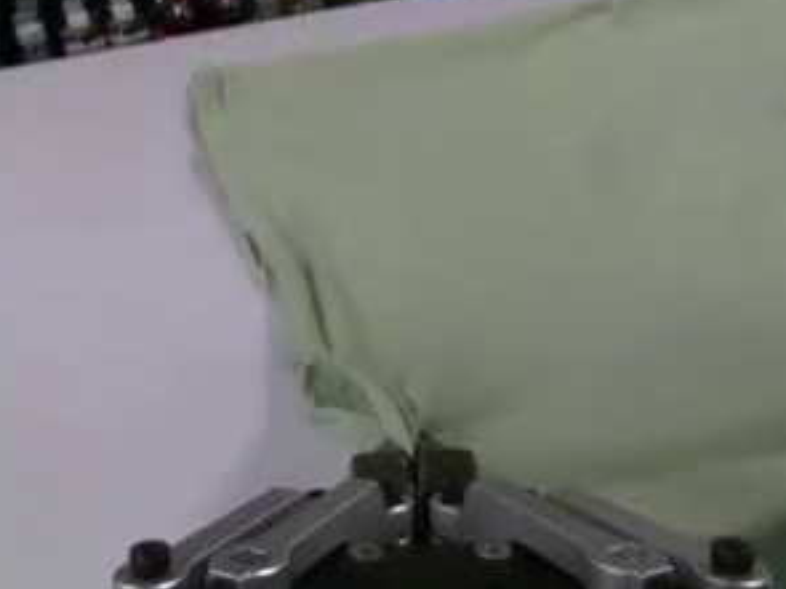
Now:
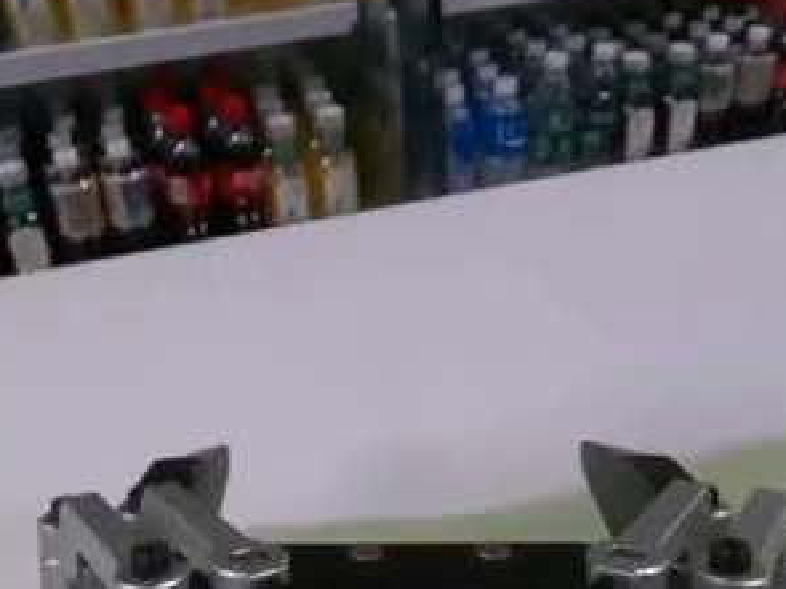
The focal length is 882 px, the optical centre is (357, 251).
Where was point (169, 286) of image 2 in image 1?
[138, 70]
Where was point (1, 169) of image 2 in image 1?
[22, 30]
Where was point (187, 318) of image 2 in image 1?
[149, 88]
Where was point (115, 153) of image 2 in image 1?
[121, 16]
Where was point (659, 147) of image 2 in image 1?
hidden
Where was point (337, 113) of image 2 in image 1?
out of view
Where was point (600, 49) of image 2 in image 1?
out of view
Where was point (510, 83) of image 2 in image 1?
out of view
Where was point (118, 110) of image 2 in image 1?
out of view
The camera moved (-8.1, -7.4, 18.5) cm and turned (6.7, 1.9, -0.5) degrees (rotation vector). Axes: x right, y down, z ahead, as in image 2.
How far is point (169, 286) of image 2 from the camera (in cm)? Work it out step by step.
Match in image 1: (138, 70)
Lens distortion: small
With the camera's turn undone = (138, 70) rotated by (-6.7, -1.9, 0.5) degrees = (112, 172)
Disparity in y = 172 − 286 = -114 px
Pixels from centre = 172 − 251 = -79 px
Depth = (focal length × move down − pixels from centre × move ahead) / disparity = (882 × (-7.4) − (-79) × 18.5) / (-114) = (-6526.8 − (-1461.5)) / (-114) = -5065.3 / (-114) = 44.4 cm
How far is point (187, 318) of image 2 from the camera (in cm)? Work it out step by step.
Match in image 1: (149, 88)
Lens distortion: small
With the camera's turn undone = (149, 88) rotated by (-6.7, -1.9, 0.5) degrees = (122, 190)
Disparity in y = 190 − 318 = -128 px
Pixels from centre = 190 − 251 = -61 px
Depth = (focal length × move down − pixels from centre × move ahead) / disparity = (882 × (-7.4) − (-61) × 18.5) / (-128) = (-6526.8 − (-1128.5)) / (-128) = -5398.3 / (-128) = 42.2 cm
